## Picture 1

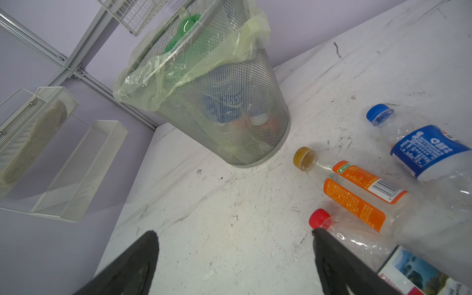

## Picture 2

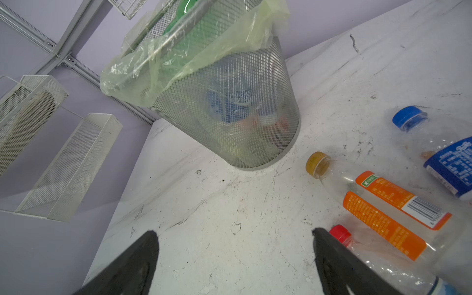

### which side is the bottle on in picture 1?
right

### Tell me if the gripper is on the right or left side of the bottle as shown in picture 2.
left

